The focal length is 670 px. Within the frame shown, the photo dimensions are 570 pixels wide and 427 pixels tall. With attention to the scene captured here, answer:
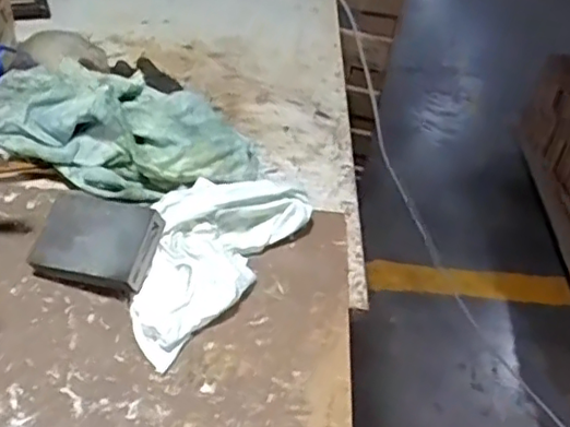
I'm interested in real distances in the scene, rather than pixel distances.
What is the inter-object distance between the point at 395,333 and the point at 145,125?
1232 mm

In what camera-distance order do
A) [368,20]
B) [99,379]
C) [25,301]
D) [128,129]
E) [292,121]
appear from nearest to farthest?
[99,379] < [25,301] < [128,129] < [292,121] < [368,20]

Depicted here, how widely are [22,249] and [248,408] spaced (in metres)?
0.269

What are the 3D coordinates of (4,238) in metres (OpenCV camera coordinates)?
(-0.267, 0.024, 0.641)

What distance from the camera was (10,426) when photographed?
484 mm

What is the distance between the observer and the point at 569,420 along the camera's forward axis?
1.592 m

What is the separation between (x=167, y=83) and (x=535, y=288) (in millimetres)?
1459

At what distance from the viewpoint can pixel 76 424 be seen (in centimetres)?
48.9

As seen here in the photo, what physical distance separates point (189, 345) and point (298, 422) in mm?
111

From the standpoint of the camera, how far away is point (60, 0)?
1.180 m

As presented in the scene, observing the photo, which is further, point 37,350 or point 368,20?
point 368,20

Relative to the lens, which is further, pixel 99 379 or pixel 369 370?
pixel 369 370

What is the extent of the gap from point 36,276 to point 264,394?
236 millimetres

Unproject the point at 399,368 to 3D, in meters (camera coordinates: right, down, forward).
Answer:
(0.288, 0.391, 1.706)

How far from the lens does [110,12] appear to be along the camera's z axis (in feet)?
3.796

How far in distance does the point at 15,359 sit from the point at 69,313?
5.8 centimetres

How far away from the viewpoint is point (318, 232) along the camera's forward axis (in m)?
0.683

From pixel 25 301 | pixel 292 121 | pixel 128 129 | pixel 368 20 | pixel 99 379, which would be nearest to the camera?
pixel 99 379

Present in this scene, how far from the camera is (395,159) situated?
8.401ft

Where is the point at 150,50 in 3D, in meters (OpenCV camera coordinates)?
(-0.204, -0.246, 1.020)

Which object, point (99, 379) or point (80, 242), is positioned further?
point (80, 242)

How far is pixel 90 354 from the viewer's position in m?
0.537

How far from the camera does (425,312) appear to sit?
1.821 metres
